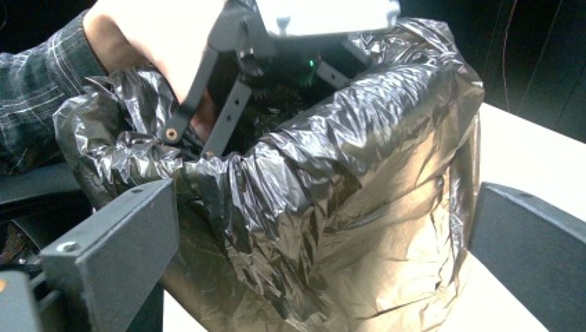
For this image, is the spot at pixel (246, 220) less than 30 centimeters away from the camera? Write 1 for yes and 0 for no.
1

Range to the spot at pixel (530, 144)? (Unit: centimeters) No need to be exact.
Roughly 46 centimeters from the viewpoint.

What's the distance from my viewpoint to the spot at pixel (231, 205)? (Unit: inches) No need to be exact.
Close to 6 inches.

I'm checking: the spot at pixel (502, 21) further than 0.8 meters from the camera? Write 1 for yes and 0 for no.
1

